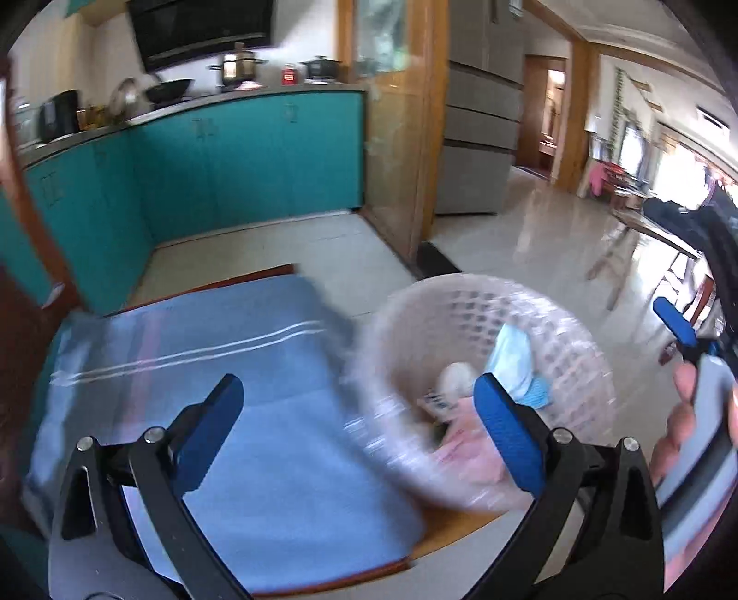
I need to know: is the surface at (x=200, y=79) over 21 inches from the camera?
yep
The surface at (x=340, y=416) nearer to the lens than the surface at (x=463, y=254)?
yep
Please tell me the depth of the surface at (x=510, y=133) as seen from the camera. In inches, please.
roughly 56.9 inches
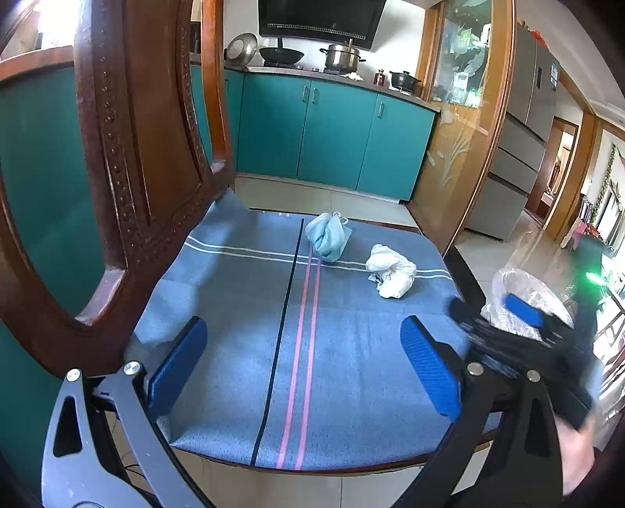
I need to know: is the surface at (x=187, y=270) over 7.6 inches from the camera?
yep
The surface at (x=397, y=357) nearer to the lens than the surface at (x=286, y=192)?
yep
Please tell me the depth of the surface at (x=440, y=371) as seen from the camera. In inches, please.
roughly 2.8 inches
